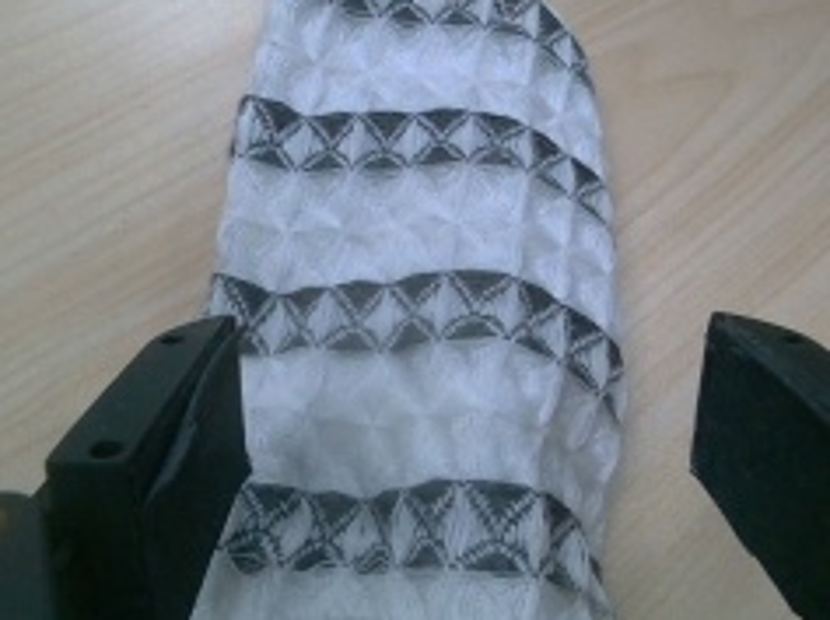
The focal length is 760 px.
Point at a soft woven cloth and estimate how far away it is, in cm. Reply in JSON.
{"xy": [404, 607], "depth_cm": 10.4}
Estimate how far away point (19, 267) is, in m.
0.166
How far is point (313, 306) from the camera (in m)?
0.131
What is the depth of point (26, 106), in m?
0.190
